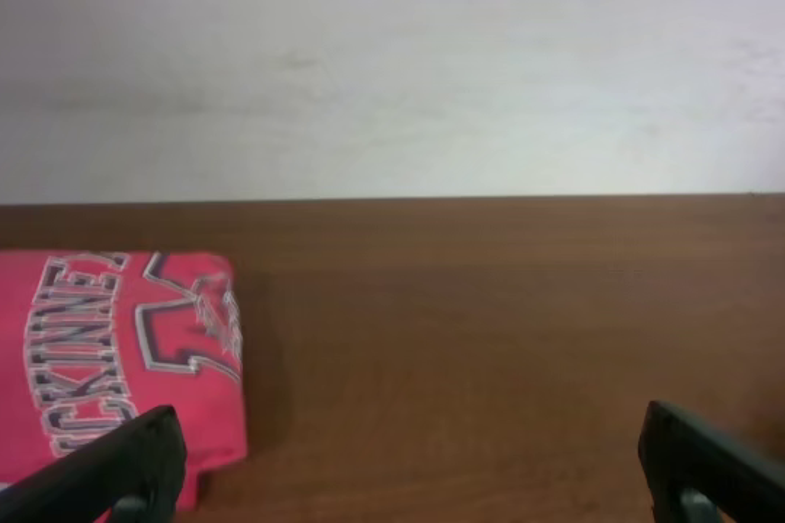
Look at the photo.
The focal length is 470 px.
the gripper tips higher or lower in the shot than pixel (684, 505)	higher
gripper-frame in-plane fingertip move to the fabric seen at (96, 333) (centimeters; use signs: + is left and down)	(+20.1, +9.8)
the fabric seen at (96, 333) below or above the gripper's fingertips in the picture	above
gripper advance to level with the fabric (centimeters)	17.4
